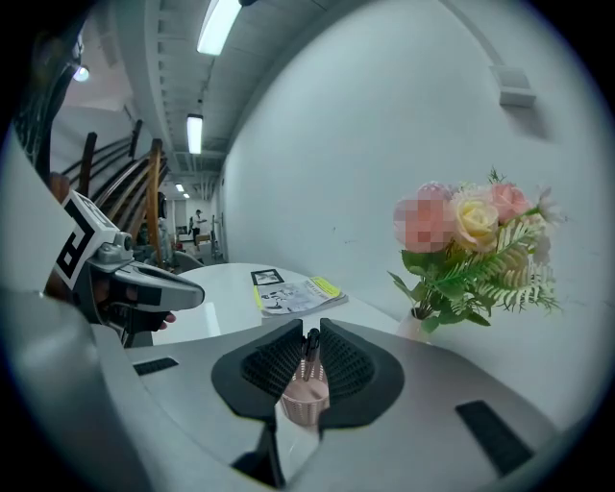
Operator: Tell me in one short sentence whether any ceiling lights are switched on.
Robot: Yes, the ceiling lights are on.
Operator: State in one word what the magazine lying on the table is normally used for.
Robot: Reading
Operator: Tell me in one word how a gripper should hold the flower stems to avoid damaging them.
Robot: Gently
Operator: camera to the marker @ (x=309, y=343) distance pls
[mm]
Robot: 100
Operator: Order the surface at (x=389, y=242) and the surface at (x=195, y=141) by distance to the camera: which is closest?
Robot: surface at (x=389, y=242)
